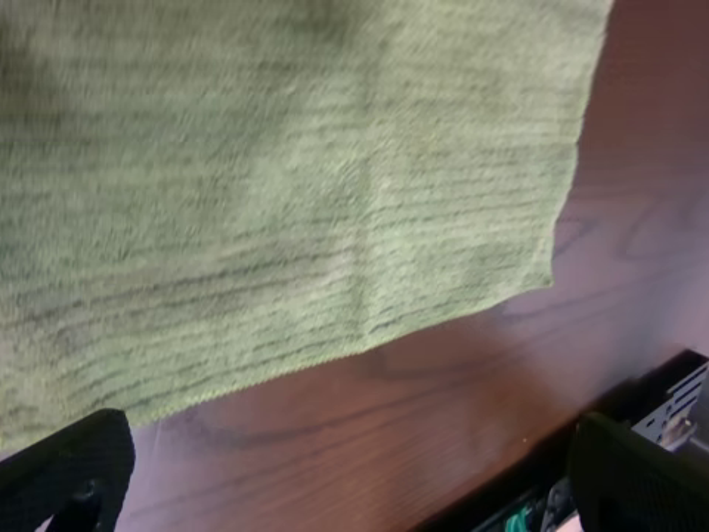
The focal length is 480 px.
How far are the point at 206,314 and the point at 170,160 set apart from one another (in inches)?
2.40

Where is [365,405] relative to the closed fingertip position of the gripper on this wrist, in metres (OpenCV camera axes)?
(0.009, 0.042, 0.167)

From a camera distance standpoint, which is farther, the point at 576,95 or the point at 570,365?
the point at 570,365

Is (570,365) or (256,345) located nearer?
(256,345)

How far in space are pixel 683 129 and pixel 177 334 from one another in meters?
0.385

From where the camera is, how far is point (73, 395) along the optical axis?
168 millimetres

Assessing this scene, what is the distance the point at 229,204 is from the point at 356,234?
0.062 m

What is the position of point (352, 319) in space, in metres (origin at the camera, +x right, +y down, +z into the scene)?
(-0.001, 0.026, 0.233)

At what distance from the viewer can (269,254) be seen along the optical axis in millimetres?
195

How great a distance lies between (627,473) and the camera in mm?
77

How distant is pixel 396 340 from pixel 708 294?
0.449 metres

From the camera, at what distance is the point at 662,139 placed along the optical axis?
349 mm

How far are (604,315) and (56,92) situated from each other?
0.400 metres

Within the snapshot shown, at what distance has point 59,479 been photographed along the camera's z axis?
0.073 metres

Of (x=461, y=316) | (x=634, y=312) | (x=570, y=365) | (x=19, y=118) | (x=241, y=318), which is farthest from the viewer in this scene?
(x=634, y=312)

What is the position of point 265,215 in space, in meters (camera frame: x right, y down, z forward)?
(-0.035, -0.020, 0.188)

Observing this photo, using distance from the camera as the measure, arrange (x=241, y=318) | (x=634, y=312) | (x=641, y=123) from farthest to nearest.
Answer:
(x=634, y=312), (x=641, y=123), (x=241, y=318)

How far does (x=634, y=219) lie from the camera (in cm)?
36.6

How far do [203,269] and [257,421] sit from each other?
83mm

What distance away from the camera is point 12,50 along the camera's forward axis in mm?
128

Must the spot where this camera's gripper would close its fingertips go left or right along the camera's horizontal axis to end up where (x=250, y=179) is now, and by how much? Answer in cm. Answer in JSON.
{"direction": "left", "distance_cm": 3.6}

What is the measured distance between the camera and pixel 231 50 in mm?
160

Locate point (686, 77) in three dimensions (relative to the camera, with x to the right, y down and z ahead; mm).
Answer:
(234, -133, 339)

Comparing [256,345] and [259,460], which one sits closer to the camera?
[256,345]

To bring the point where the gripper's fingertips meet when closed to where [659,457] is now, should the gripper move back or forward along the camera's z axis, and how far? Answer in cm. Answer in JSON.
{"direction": "back", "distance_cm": 2.2}

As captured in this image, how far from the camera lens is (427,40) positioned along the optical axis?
203 mm

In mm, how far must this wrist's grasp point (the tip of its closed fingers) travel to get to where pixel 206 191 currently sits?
110
